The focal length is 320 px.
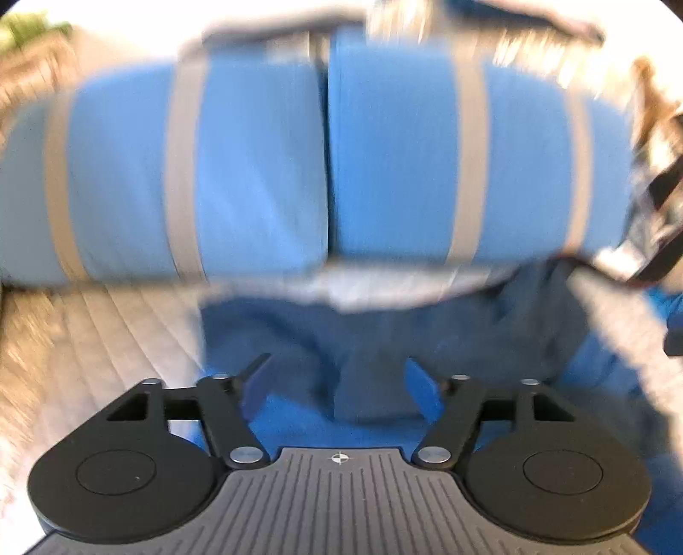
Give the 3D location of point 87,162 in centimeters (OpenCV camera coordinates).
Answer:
(-34.5, -17.0, 30.4)

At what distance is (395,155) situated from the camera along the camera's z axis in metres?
0.382

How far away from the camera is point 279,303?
1.011 feet

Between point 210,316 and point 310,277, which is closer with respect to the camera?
point 210,316

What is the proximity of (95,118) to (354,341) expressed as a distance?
0.447 m

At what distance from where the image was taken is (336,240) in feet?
1.474

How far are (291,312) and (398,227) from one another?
0.208m

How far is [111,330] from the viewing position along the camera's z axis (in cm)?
34.2

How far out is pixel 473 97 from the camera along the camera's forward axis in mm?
350

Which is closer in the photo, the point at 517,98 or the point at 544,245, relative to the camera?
the point at 517,98

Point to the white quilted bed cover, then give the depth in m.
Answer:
(107, 333), 0.338 m

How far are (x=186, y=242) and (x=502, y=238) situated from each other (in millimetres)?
453

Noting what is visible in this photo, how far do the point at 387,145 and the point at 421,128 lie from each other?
2.03 inches

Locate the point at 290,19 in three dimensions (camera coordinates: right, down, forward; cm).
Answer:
(-8.2, -44.6, 38.0)

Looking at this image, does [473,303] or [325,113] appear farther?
[325,113]

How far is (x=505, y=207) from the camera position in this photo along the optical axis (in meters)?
0.404

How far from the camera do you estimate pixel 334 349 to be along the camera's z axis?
268 millimetres

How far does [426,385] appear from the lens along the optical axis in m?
0.101
